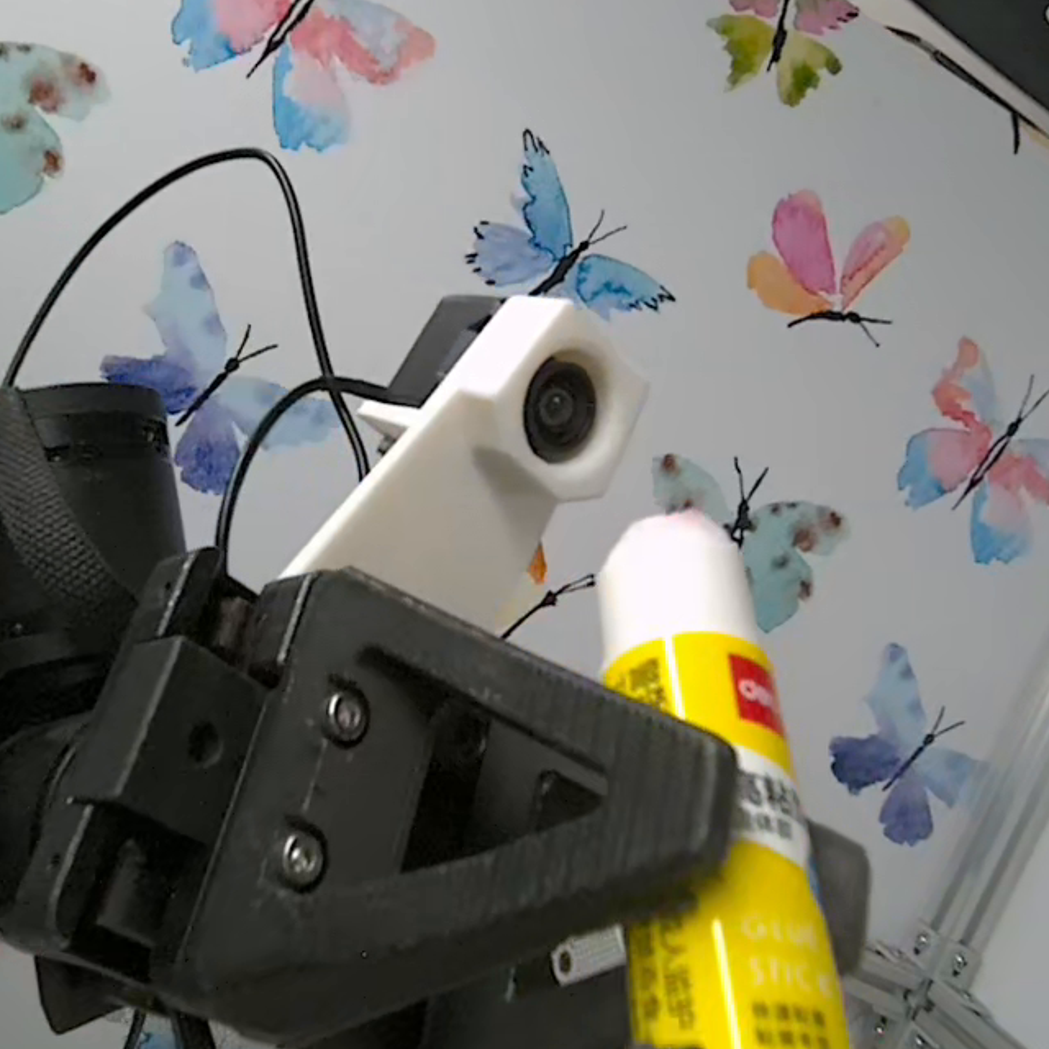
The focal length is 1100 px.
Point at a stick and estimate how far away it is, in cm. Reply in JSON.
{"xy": [794, 1007], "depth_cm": 11.5}
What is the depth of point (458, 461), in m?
0.211
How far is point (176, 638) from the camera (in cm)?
17.2
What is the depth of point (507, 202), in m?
0.693
